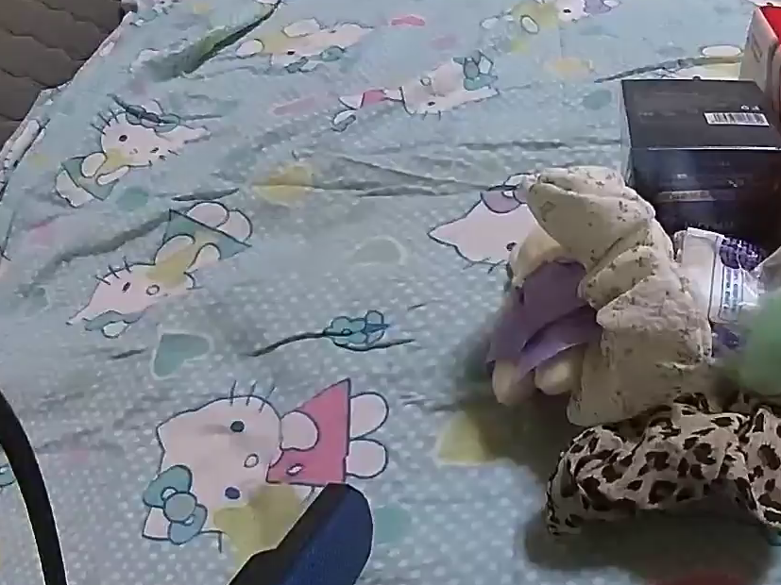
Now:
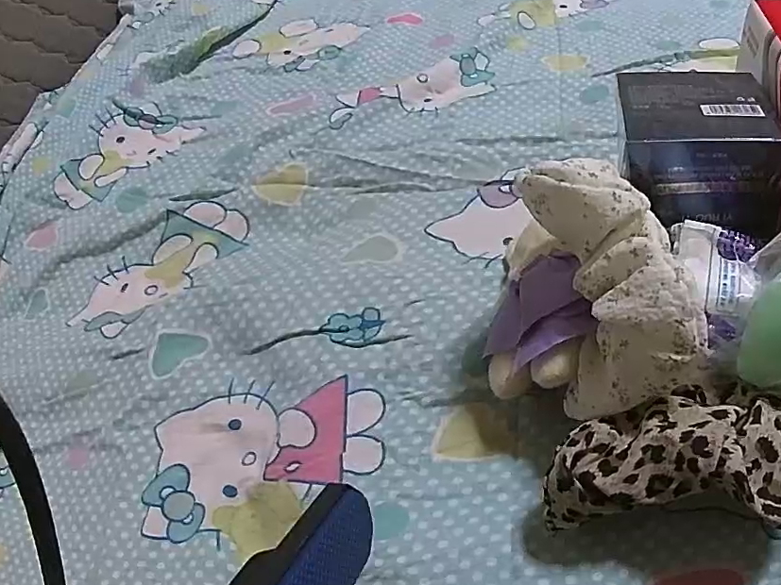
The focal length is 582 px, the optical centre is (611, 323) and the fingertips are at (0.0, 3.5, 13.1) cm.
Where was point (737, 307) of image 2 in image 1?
[739, 315]
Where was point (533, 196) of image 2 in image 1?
[539, 204]
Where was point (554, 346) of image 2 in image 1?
[558, 353]
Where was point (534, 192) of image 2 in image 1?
[540, 199]
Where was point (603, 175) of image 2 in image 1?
[609, 183]
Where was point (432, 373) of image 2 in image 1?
[435, 377]
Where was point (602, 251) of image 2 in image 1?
[607, 260]
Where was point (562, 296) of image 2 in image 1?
[566, 303]
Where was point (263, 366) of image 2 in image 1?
[265, 368]
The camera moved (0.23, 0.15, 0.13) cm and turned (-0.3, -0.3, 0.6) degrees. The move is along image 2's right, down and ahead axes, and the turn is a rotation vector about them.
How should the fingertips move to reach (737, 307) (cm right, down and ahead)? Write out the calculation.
Match in image 1: (739, 315)
Lens distortion: small
Without the rotation = (739, 315) rotated by (0.3, 0.3, -0.6) degrees = (742, 311)
Parallax in x = 742 - 737 = 5 px, too small to triangulate
Depth by eye: about 19.0 cm
Right of the camera = (x - centre x) * depth / focal length = (737 - 611) * 19.0 / 582 = 4.1 cm
Down from the camera = (y - centre y) * depth / focal length = (307 - 323) * 19.0 / 582 = -0.5 cm
Offset = (right, down, depth) - fingertips = (4.1, -0.5, 19.0) - (0.0, 3.5, 13.1) = (4.1, -4.0, 5.9) cm
If I closed now, would that point be between the fingertips? no
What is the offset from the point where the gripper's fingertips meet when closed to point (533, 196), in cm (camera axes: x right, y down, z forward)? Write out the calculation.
Match in image 1: (539, 204)
Lens distortion: small
Without the rotation = (539, 204) rotated by (0.3, 0.3, -0.6) degrees = (541, 202)
Parallax in x = 541 - 533 = 8 px, too small to triangulate
Depth by eye: about 17.0 cm
Right of the camera = (x - centre x) * depth / focal length = (533 - 611) * 17.0 / 582 = -2.3 cm
Down from the camera = (y - centre y) * depth / focal length = (196 - 323) * 17.0 / 582 = -3.7 cm
Offset = (right, down, depth) - fingertips = (-2.3, -3.7, 17.0) - (0.0, 3.5, 13.1) = (-2.3, -7.2, 3.9) cm
If I closed now, would that point be between the fingertips? no
